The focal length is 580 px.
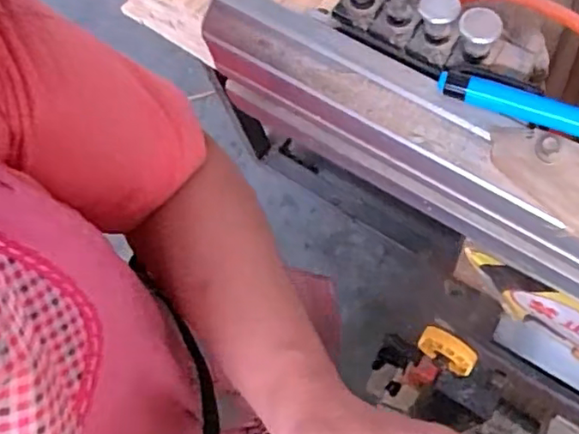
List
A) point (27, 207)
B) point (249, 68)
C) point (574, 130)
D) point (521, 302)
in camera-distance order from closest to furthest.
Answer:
1. point (574, 130)
2. point (27, 207)
3. point (249, 68)
4. point (521, 302)

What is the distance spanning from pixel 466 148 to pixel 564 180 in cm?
4.6

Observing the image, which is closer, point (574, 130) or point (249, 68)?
point (574, 130)

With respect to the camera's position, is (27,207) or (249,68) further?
(249,68)

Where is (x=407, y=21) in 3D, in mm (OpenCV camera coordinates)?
(57, -95, 268)

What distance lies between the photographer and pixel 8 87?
0.814 ft

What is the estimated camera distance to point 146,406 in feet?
1.154

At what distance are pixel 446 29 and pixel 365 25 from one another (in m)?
0.041

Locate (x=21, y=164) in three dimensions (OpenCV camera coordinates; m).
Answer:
(-0.102, -0.023, 0.263)

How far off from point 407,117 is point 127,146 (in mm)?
158

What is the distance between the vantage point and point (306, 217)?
4.986ft

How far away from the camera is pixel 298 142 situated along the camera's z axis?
4.931 feet

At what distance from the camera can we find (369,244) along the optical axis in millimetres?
1473

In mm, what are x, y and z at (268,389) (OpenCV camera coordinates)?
(-6, 85, 317)

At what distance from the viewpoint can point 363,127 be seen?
281 millimetres

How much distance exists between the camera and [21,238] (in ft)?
0.856

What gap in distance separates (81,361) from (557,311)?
0.245 m

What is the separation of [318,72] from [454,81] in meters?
0.067

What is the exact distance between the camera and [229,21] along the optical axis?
11.70 inches

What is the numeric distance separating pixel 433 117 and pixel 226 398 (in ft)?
1.005

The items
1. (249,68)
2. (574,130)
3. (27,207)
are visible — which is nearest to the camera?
(574,130)

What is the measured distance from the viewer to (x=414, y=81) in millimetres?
263
